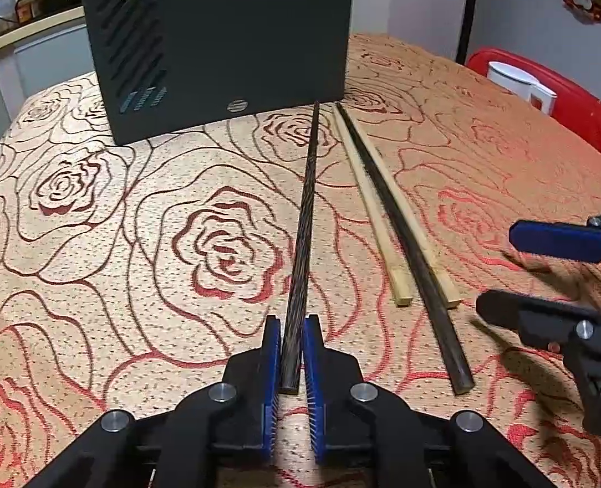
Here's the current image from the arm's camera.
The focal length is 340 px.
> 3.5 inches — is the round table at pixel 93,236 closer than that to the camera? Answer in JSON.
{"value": false}
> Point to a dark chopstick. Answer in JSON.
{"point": [307, 209]}
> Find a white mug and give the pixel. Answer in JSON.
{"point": [513, 81]}
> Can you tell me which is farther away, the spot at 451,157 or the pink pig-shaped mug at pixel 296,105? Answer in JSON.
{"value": null}
